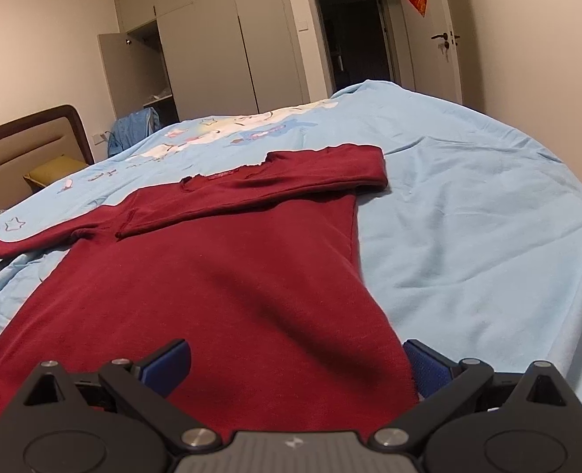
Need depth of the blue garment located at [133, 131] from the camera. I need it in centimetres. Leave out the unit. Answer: 255.6
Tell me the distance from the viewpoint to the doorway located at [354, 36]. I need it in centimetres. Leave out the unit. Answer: 374.7
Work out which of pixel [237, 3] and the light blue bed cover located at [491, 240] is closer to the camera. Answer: light blue bed cover located at [491, 240]
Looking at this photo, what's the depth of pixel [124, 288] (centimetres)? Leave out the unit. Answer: 26.1
